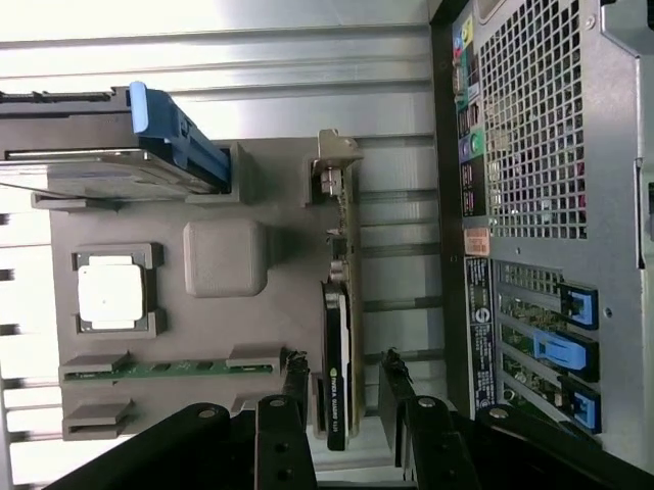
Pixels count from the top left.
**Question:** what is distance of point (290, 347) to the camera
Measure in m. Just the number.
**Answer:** 0.291

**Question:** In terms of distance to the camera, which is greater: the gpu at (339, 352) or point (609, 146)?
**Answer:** gpu at (339, 352)

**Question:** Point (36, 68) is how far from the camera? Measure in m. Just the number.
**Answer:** 0.285

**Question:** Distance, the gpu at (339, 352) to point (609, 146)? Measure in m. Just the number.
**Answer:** 0.149

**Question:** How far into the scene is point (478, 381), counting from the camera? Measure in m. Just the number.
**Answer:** 0.284

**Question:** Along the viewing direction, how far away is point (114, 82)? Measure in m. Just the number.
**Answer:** 0.286

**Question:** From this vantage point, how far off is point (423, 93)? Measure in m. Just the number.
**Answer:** 0.289

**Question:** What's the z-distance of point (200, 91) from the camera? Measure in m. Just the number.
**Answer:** 0.287

